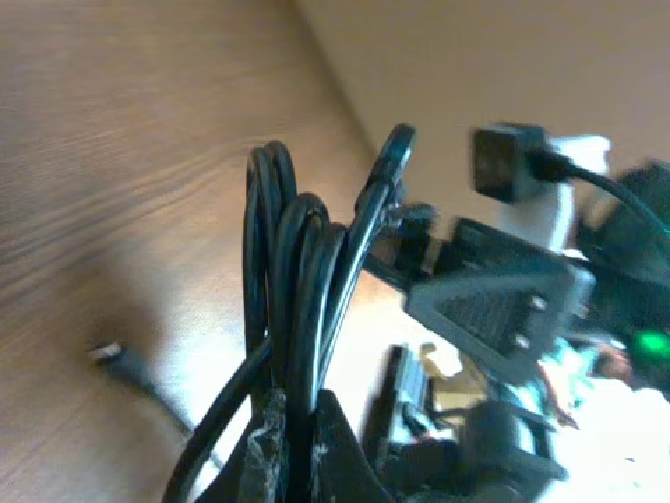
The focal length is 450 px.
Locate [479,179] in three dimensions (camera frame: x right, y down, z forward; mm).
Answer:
(91, -46, 294)

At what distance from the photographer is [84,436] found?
0.237 metres

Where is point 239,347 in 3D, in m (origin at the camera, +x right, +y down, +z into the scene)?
(-0.078, 0.078, 0.365)

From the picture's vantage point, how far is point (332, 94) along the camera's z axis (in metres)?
0.796

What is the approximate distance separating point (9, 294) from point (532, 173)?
0.971ft

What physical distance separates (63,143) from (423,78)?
66.9 cm

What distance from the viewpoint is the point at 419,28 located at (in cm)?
78.5

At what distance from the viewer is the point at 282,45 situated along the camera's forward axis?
0.681 meters

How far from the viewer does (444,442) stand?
1.448 feet

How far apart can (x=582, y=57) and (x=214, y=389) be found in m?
0.743

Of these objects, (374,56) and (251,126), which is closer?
(251,126)

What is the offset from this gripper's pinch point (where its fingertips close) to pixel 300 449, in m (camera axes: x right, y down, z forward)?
(0.001, -0.001, -0.019)

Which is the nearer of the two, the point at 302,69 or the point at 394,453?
the point at 394,453

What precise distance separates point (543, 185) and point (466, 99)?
599 mm

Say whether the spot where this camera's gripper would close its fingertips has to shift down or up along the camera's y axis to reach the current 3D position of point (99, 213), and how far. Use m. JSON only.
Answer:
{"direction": "up", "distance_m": 0.060}

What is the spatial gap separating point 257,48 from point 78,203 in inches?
15.79

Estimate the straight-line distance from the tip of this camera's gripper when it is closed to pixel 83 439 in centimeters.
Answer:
20.3

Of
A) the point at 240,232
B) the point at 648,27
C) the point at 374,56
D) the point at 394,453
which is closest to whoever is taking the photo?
the point at 240,232

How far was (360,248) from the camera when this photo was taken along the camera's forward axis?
105 millimetres

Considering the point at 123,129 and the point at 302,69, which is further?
the point at 302,69

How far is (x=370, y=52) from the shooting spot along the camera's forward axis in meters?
0.826

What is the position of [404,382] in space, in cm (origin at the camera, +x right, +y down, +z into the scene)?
(8.3, 15.9, 55.6)

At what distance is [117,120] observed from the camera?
34.0cm

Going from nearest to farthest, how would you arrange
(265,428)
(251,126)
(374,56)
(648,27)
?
1. (265,428)
2. (251,126)
3. (648,27)
4. (374,56)

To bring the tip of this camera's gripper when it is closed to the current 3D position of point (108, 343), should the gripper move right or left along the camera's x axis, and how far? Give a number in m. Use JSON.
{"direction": "left", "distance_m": 0.132}

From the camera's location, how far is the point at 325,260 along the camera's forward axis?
0.098 m

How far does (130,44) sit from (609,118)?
721 millimetres
